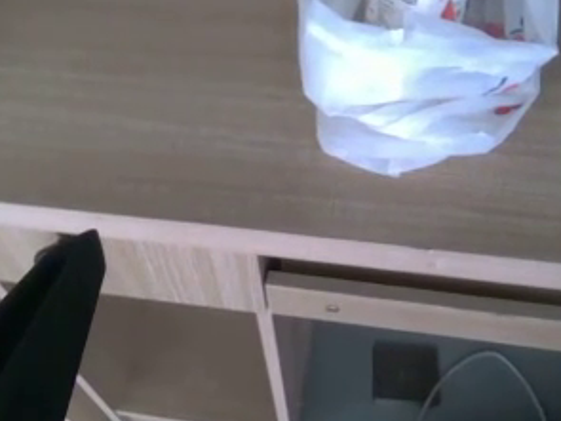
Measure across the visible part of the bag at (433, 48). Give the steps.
Physical size ≈ 15.8 cm
Edges: (299, 48), (556, 48)
Apparent size = 556 − 299 = 257 px
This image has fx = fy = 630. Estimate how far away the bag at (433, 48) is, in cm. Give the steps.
Distance from the camera = focal length × physical size / apparent size = 630 × 15.8 / 257 = 38.7 cm
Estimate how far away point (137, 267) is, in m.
0.50
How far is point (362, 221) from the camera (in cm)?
40.3
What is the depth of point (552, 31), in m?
0.40
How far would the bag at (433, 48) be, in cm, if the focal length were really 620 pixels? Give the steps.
Distance from the camera = focal length × physical size / apparent size = 620 × 15.8 / 257 = 38.1 cm
